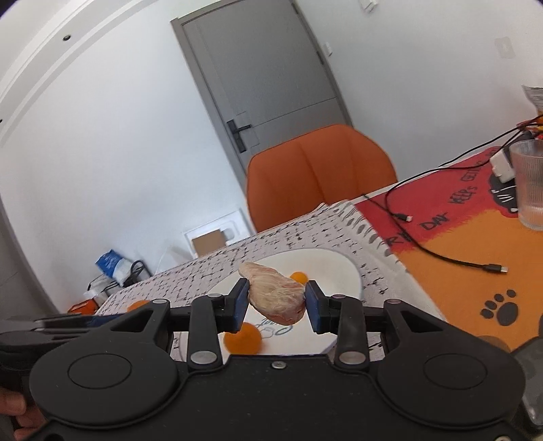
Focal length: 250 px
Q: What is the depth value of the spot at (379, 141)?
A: 51.8in.
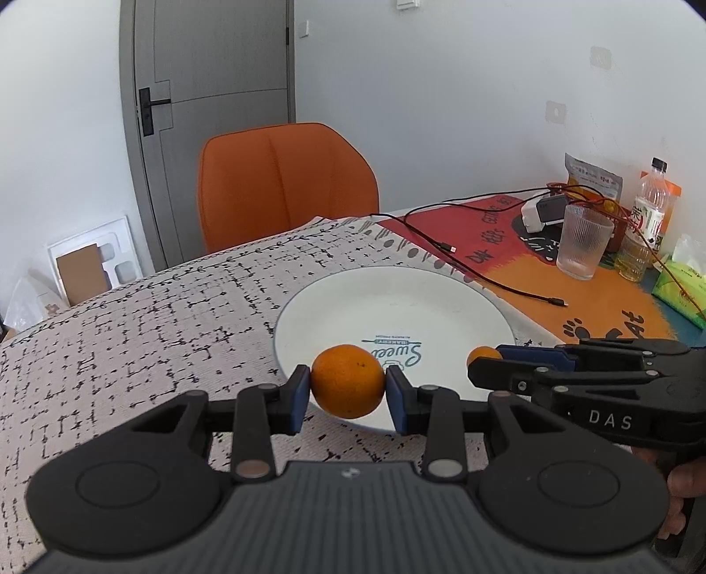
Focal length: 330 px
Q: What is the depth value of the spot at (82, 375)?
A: 9.9in.
